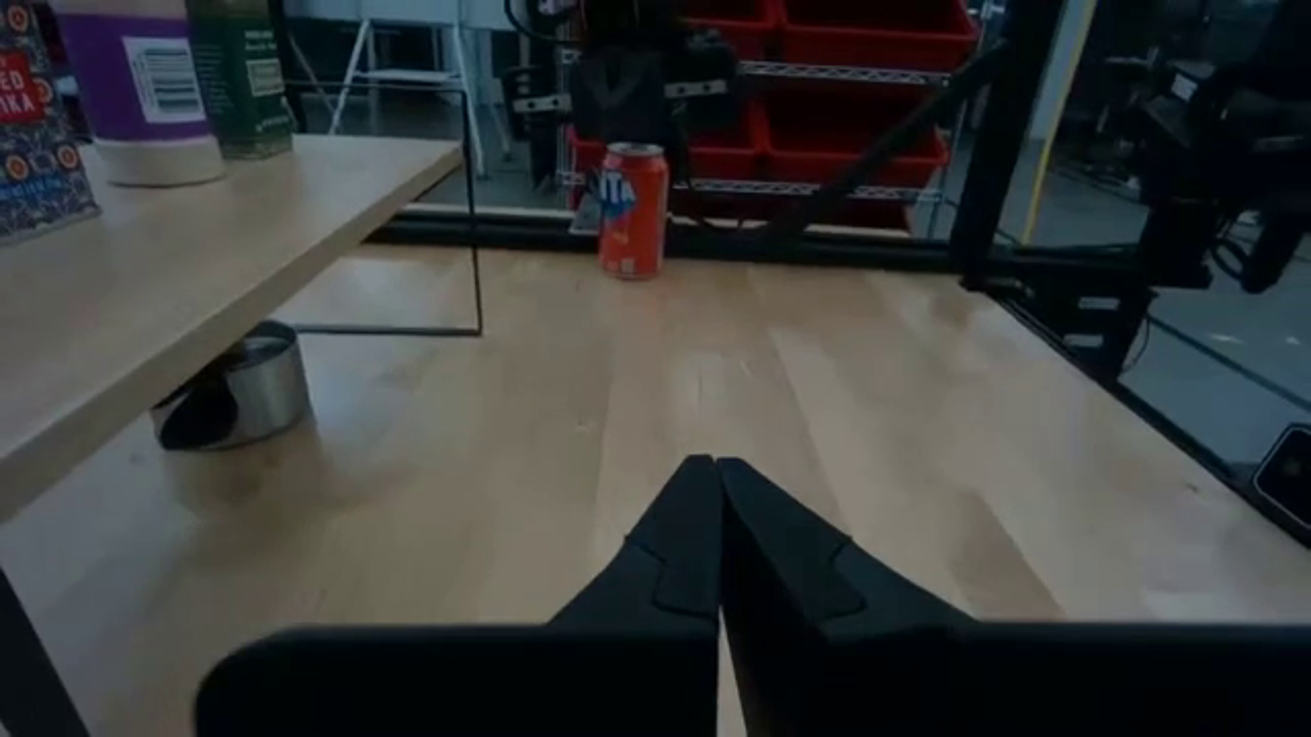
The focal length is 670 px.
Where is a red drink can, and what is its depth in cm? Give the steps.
Position in the image: (631, 211)
Edge pixels: (601, 210), (664, 210)
Apparent size = 664 - 601 = 63 px
Actual size ≈ 6.1 cm
Distance from the camera = focal length × actual size / apparent size = 670 × 6.1 / 63 = 64.9 cm
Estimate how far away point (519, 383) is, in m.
0.47
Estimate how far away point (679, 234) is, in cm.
75.3
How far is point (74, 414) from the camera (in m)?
0.14
